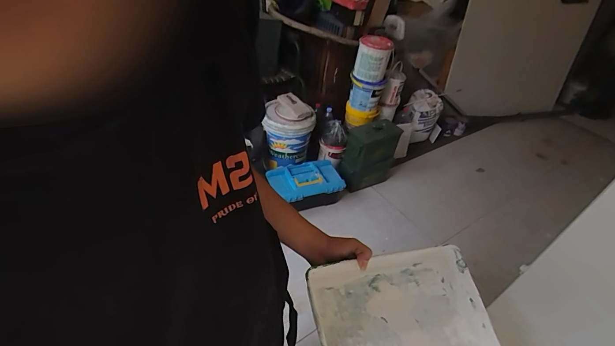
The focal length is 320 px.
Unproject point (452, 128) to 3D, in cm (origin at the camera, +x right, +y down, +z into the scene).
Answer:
(117.0, -36.1, 259.5)

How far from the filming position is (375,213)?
1.960m

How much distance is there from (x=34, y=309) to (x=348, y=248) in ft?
1.327

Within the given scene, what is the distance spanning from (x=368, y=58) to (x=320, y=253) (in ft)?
4.653

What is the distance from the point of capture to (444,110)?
259.4 cm

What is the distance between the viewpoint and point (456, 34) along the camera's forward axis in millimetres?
2470

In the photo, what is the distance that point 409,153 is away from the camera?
8.294 ft

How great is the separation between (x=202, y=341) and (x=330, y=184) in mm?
1500

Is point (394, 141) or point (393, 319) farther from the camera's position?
point (394, 141)

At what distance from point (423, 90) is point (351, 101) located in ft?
2.432

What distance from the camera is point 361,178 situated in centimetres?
195.9

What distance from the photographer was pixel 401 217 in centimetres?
186.1

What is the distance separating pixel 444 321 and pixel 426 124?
6.588ft

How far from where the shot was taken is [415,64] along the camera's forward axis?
2.377 meters

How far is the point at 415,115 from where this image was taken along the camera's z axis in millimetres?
2327

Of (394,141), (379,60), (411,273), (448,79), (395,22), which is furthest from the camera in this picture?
(448,79)

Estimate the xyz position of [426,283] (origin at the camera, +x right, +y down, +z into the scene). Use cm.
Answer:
(22.1, 20.7, 59.9)

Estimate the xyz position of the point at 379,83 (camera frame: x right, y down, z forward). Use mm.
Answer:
(395, -491, 1758)

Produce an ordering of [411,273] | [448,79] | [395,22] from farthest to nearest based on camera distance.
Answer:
[448,79]
[395,22]
[411,273]

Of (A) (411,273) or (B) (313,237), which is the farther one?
(A) (411,273)

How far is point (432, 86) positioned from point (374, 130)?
106.9cm

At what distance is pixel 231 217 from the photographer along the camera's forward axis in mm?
261

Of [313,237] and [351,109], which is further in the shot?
[351,109]
